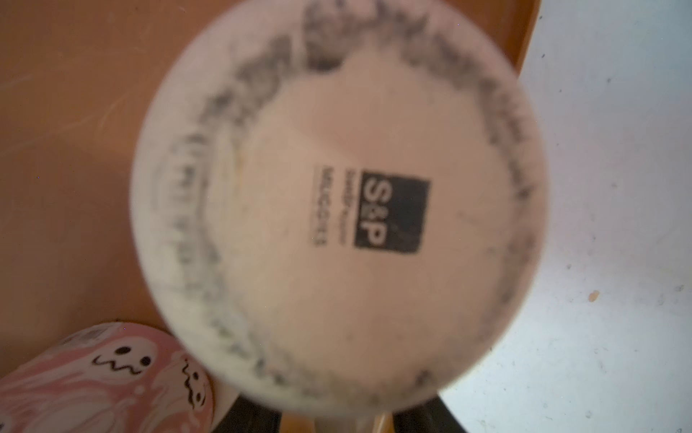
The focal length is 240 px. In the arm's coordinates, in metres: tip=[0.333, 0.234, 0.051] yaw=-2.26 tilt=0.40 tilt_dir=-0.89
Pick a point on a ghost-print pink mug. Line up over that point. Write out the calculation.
Ghost-print pink mug: pixel (119, 379)
Going straight down, the gripper lands at: (323, 309)
Offset right in the picture ≈ -0.079 m
Offset up in the picture ≈ -0.007 m
Picture right, in the arm's axes = (cos(yaw), sin(yaw)) = (cos(-2.26), sin(-2.26)) = (-0.636, -0.772)
Picture up, in the arm's axes = (-sin(yaw), cos(yaw)) = (0.772, -0.636)
Move = offset right · picture right + offset up · picture up = -0.079 · (-0.636, -0.772) + (-0.007) · (0.772, -0.636) = (0.045, 0.065) m
New position = tip + move = (0.333, 0.234) + (0.045, 0.065) = (0.378, 0.299) m
Distance to move = √(0.045² + 0.065²) = 0.079 m
Lined up already (within 0.02 m)? 0.079 ≥ 0.02, so no
